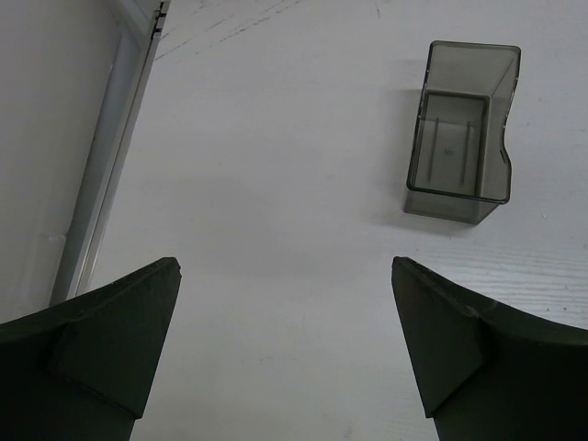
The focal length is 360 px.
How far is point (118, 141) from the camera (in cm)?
47.4
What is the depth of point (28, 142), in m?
0.410
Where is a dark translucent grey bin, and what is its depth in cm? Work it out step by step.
Location: (460, 170)
Edges: (454, 219), (475, 44)
Span in pixels = sqrt((475 - 454)^2 + (219 - 44)^2) = 176 px
True span ≈ 16.6 cm
Distance = focal length * true span / span in pixels = 360 * 16.6 / 176 = 34.0 cm
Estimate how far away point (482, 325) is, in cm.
7.8
